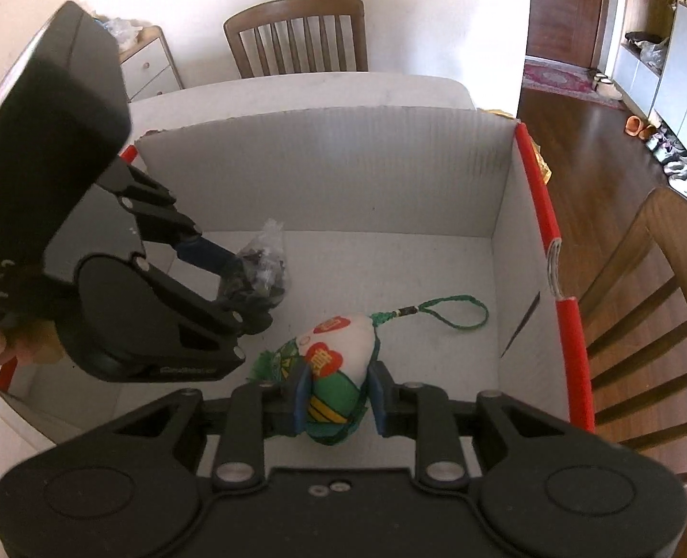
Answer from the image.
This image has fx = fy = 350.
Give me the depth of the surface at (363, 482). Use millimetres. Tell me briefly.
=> The surface at (363, 482) sits 55 millimetres from the camera.
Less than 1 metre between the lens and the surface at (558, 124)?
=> No
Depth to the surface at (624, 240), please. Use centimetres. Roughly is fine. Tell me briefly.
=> The surface at (624, 240) appears at a camera distance of 34 centimetres.
